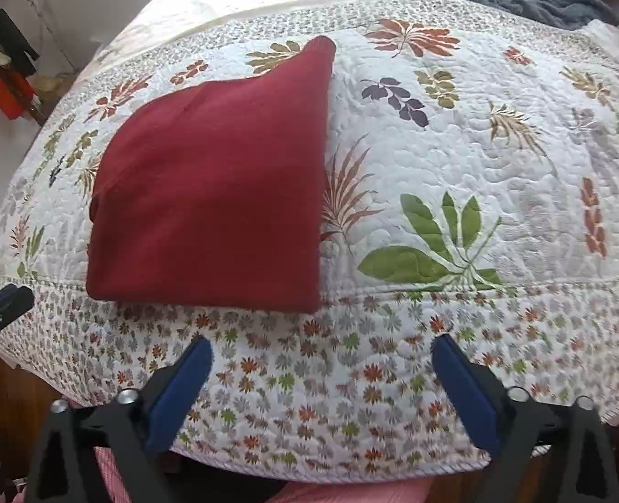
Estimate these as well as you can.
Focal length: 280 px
**Question:** What's the z-distance of pixel (227, 112) from the camera?
[A] 12.9 centimeters
[B] 23.5 centimeters
**Answer:** [B] 23.5 centimeters

**Question:** Pixel (502, 200) is how far from the camera?
[A] 21.8 centimeters
[B] 11.3 centimeters
**Answer:** [A] 21.8 centimeters

**Question:** I'd like the distance from the camera to pixel (378, 261).
[A] 143.3 centimeters
[B] 75.8 centimeters
[C] 21.2 centimeters
[D] 40.1 centimeters
**Answer:** [C] 21.2 centimeters

**Question:** depth of pixel (195, 421)
[A] 19.0 centimeters
[B] 30.7 centimeters
[C] 49.5 centimeters
[D] 80.0 centimeters
**Answer:** [A] 19.0 centimeters

